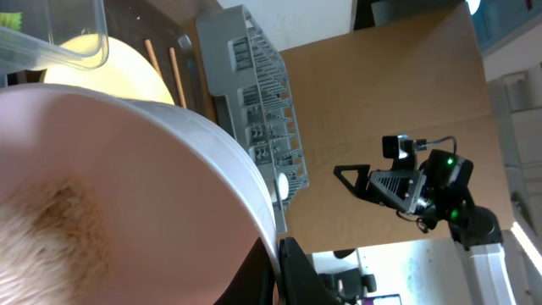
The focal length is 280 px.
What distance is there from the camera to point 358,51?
104.1 cm

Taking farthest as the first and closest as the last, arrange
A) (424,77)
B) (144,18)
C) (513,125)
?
1. (513,125)
2. (424,77)
3. (144,18)

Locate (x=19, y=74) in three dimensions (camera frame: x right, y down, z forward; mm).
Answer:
(-189, -58, 203)

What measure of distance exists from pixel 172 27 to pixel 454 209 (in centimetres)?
55.1

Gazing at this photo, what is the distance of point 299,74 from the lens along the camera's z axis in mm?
1082

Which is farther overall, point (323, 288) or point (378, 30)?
point (378, 30)

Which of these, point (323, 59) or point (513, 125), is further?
point (513, 125)

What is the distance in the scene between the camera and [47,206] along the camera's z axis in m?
0.118

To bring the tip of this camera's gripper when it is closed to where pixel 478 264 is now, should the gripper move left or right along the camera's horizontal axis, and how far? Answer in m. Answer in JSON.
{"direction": "right", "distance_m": 0.336}

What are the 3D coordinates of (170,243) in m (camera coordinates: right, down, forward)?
(-0.050, 0.044, 0.135)

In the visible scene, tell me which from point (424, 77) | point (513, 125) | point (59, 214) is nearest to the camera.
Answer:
point (59, 214)

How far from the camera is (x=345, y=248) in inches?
41.70

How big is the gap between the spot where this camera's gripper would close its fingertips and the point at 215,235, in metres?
0.040

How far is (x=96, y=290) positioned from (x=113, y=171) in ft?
0.180

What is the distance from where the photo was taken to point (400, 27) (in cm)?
101.3

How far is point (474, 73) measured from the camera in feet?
3.181

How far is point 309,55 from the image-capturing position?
107.4 cm

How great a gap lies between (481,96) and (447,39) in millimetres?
236

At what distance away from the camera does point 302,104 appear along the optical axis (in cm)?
108.2

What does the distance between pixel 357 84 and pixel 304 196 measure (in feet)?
1.563

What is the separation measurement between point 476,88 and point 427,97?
0.164 meters

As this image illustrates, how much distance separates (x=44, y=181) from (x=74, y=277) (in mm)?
45

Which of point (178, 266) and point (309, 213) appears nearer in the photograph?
point (178, 266)

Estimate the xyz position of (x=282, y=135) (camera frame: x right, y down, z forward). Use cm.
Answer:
(3.3, -6.2, 100.1)

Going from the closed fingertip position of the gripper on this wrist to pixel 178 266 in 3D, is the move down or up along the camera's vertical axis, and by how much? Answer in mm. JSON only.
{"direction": "down", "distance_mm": 22}

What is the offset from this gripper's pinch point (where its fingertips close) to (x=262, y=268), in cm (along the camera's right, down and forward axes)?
(-0.2, -0.4, -2.5)

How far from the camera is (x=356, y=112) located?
1.046 metres
